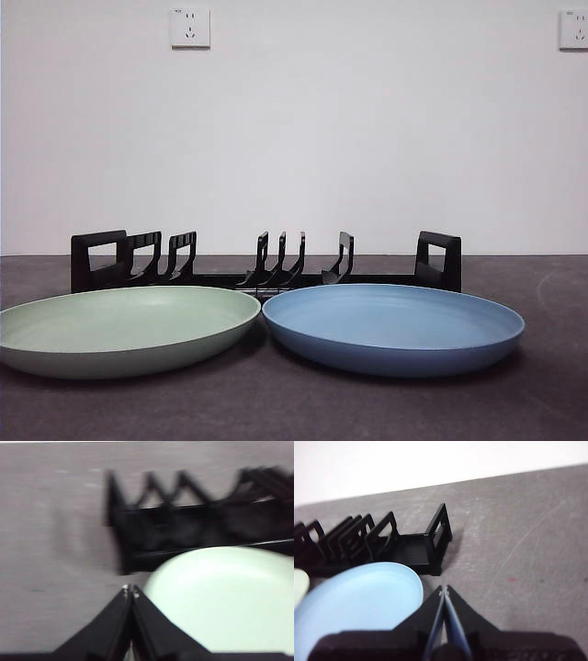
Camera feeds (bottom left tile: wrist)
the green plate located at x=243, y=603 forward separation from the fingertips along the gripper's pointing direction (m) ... 0.15
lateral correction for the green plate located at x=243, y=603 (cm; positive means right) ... +12
